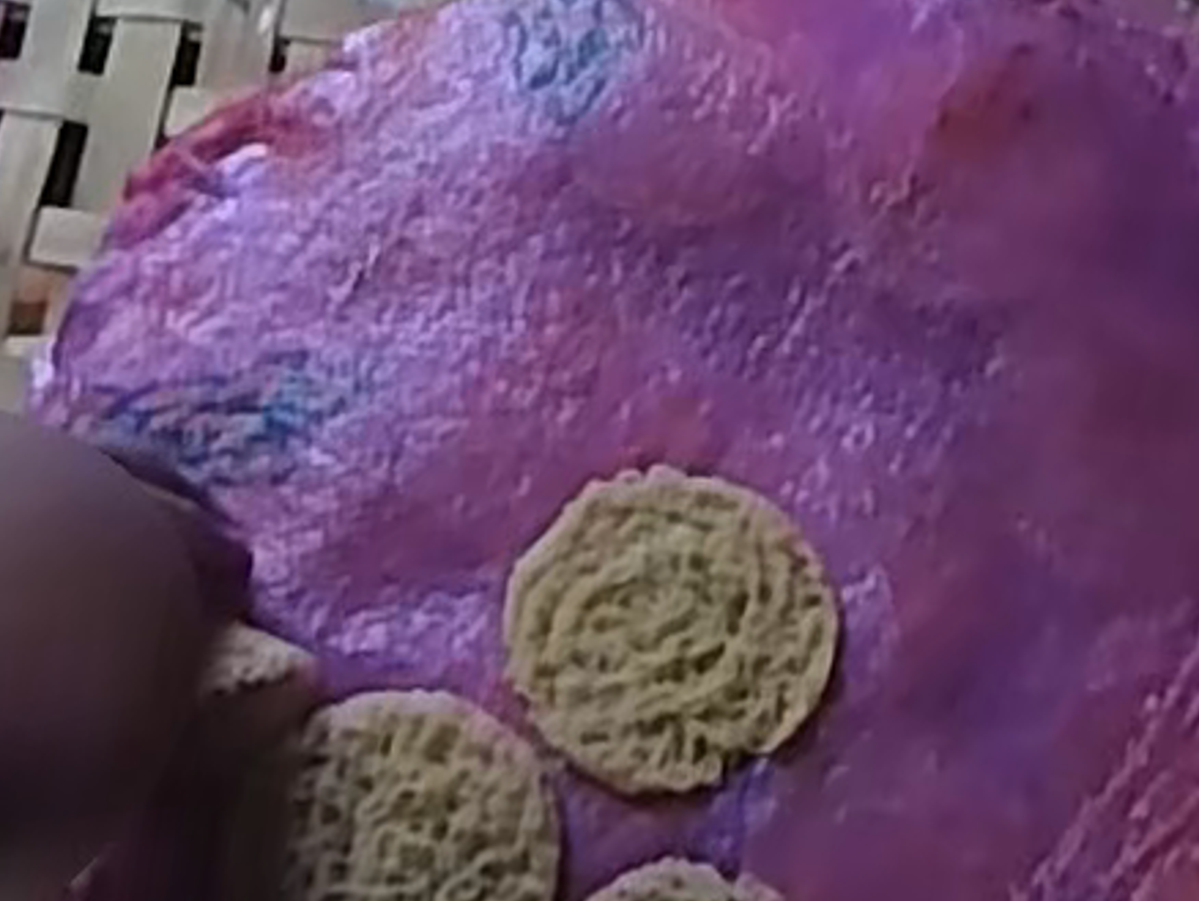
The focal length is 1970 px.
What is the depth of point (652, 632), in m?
0.487
